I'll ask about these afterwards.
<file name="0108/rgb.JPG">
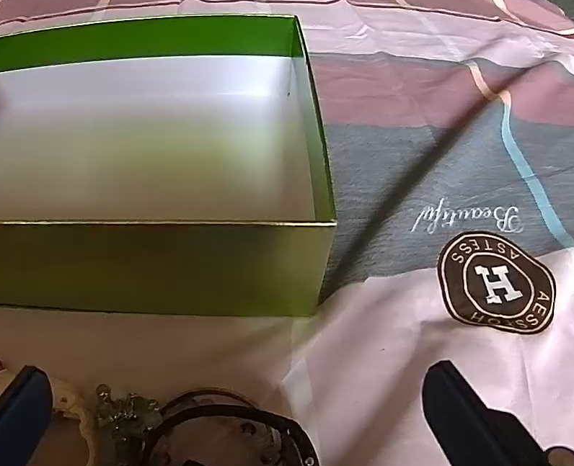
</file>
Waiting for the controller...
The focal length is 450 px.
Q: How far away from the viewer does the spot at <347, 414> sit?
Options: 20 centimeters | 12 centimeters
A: 20 centimeters
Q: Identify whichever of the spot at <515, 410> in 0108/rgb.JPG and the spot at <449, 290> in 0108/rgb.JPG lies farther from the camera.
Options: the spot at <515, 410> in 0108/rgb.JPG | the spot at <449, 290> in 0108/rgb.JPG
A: the spot at <449, 290> in 0108/rgb.JPG
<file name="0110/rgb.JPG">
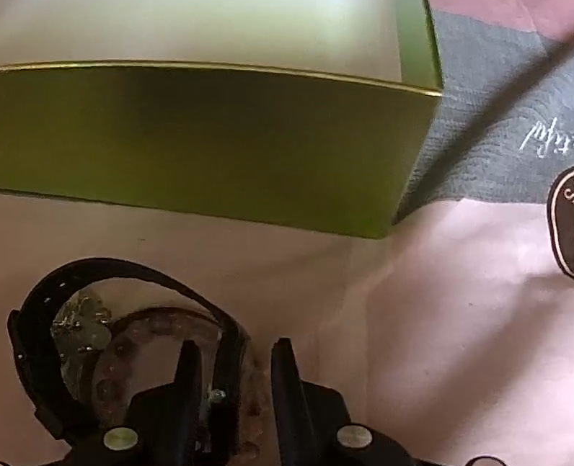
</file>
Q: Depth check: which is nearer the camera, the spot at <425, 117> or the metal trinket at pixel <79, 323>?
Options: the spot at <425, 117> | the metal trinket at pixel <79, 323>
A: the spot at <425, 117>
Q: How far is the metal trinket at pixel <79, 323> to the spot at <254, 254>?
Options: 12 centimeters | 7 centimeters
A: 7 centimeters
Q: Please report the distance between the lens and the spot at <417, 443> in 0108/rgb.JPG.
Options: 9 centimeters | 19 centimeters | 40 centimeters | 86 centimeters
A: 19 centimeters
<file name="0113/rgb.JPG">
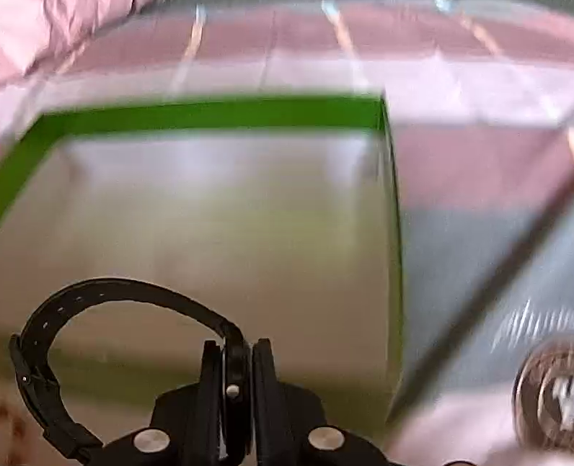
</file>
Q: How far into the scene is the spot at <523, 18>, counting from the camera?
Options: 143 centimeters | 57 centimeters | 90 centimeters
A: 57 centimeters
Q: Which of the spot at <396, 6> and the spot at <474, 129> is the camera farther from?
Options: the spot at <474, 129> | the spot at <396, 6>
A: the spot at <396, 6>
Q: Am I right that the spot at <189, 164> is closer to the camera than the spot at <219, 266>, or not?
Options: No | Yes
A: No
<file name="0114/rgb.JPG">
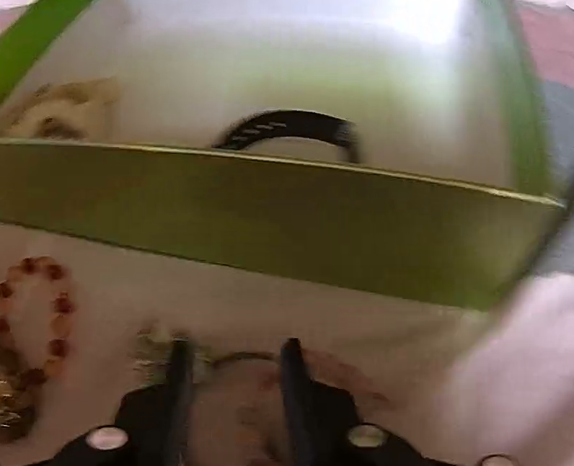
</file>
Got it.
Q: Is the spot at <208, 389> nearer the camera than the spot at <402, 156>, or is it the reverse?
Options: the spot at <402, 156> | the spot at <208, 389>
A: the spot at <208, 389>
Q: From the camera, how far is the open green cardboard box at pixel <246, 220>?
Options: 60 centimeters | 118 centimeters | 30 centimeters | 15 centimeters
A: 15 centimeters
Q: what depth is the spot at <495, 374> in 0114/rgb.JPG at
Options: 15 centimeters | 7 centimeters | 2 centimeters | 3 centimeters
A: 15 centimeters
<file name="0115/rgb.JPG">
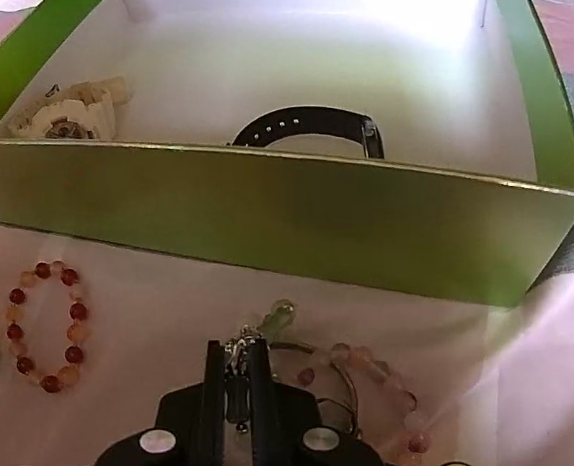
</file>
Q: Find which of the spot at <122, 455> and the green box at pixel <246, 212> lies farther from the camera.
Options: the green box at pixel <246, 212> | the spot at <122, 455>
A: the green box at pixel <246, 212>
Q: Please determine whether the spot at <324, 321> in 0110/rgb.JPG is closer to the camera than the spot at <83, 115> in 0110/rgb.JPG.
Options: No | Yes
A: No
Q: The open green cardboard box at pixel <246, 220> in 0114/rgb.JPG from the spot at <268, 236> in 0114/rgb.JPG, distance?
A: 1 centimeter
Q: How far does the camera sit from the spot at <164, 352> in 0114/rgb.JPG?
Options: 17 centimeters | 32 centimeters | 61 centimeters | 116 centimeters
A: 17 centimeters
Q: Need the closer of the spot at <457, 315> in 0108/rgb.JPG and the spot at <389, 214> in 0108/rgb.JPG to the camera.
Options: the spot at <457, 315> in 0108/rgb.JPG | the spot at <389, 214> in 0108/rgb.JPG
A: the spot at <457, 315> in 0108/rgb.JPG
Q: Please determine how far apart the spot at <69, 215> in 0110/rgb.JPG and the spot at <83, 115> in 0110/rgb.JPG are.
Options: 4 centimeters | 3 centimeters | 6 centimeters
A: 6 centimeters
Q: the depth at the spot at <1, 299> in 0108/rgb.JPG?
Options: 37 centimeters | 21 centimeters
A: 21 centimeters
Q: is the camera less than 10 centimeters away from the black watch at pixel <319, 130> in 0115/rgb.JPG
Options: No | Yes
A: No
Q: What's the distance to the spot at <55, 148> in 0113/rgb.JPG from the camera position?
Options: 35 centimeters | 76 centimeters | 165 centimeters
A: 35 centimeters
